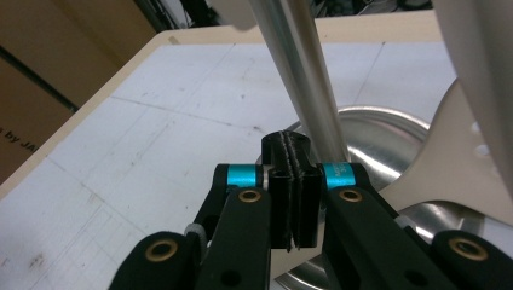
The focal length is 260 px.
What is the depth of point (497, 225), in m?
0.13
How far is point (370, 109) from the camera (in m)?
0.20
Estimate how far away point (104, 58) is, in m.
1.66
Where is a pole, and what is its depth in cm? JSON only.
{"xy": [303, 77], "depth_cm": 10.2}
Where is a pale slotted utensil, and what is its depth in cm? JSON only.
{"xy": [459, 175], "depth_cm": 13.0}
